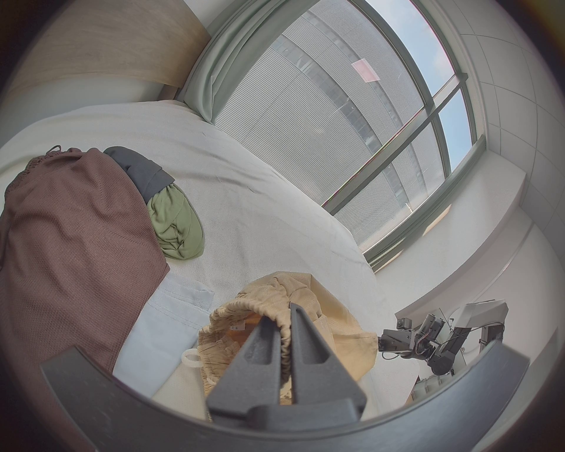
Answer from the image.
1. whats closer to the camera the point at (172, 219) or the point at (144, 271)
the point at (144, 271)
2. The point at (182, 293) — depth?
approximately 182mm
3. How far does the camera sit from the point at (195, 229)?
approximately 244mm
4. Tell me the depth offset from the point at (383, 145) to the point at (374, 201).
approximately 271mm
5. please estimate depth for the point at (373, 208)
approximately 1572mm
6. Estimate, in the real 3D scene, the distance from the point at (182, 293) to the point at (374, 201).
approximately 1798mm
